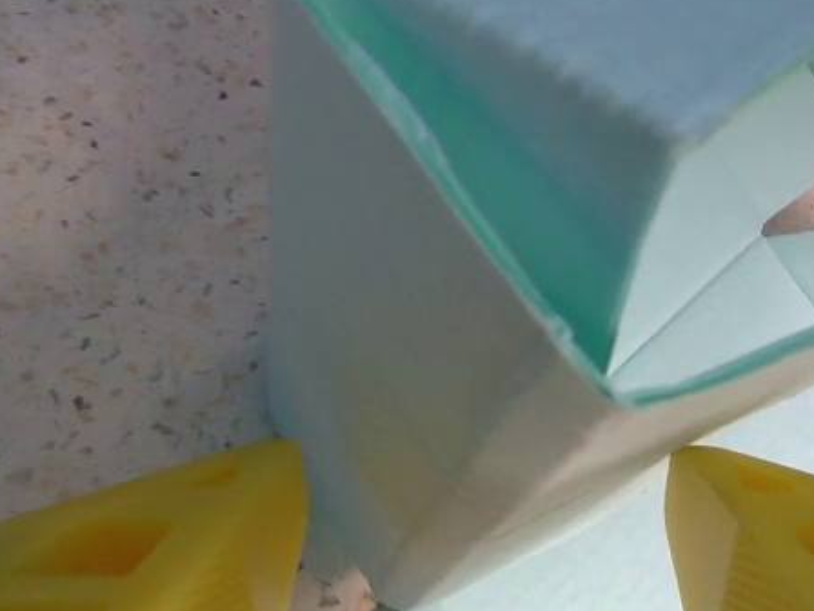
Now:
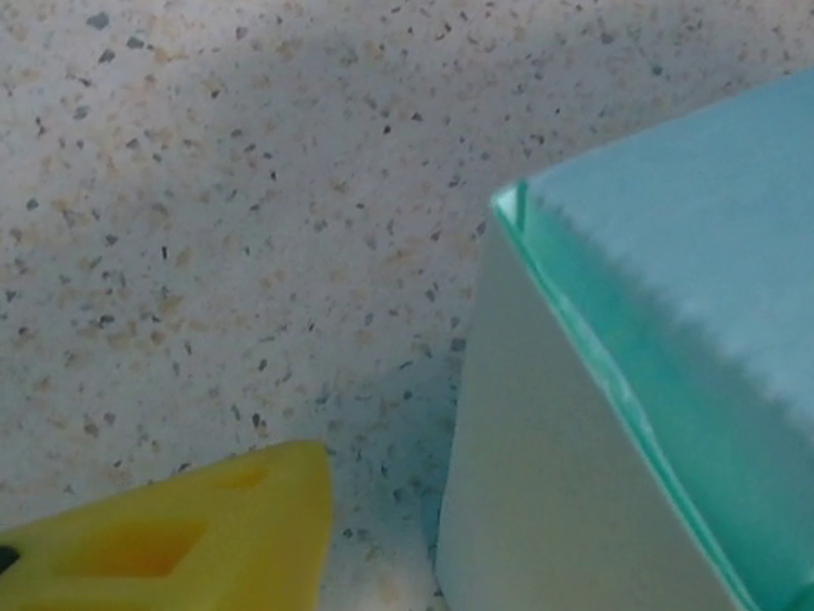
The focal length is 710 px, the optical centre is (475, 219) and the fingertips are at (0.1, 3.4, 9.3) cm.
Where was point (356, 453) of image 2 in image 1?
[197, 430]
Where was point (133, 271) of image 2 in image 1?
out of view
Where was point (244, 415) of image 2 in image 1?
[64, 399]
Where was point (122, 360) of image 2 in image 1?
out of view
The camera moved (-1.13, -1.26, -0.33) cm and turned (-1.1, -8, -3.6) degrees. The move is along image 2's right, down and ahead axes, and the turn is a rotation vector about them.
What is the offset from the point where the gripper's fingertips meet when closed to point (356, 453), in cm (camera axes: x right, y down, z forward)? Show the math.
Match in image 1: (197, 430)
Lens distortion: small
With the camera's turn undone = (197, 430) rotated by (1.1, 8, 3.6) degrees = (296, 392)
Parallax in y = 392 − 453 = -61 px
Pixels from centre = 392 − 219 = 173 px
Depth = (focal length × move down − pixels from centre × move ahead) / parallax = (710 × (-1.26) − 173 × (-0.33)) / (-61) = (-894.6 − (-57.09)) / (-61) = -837.51 / (-61) = 13.7 cm
Right of the camera = (x − centre x) × depth / focal length = (356 − 475) × 13.7 / 710 = -2.3 cm
Down from the camera = (y − centre y) × depth / focal length = (453 − 219) × 13.7 / 710 = 4.5 cm
From the fingertips = (right, down, depth) − fingertips = (-2.3, 4.5, 13.7) − (0.1, 3.4, 9.3) = (-2.4, 1.1, 4.4) cm
Is that point where the fingertips would close? no
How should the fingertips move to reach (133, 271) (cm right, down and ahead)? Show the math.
Match in image 1: out of view, so can't triangulate
Estimated depth ≈ 13.7 cm
Right of the camera = (x − centre x) × depth / focal length = (133 − 475) × 13.7 / 710 = -6.6 cm
Down from the camera = (y − centre y) × depth / focal length = (271 − 219) × 13.7 / 710 = 1.0 cm
From the fingertips = (right, down, depth) − fingertips = (-6.6, 1.0, 13.7) − (0.1, 3.4, 9.3) = (-6.7, -2.4, 4.4) cm
Is that point where the fingertips would close? no
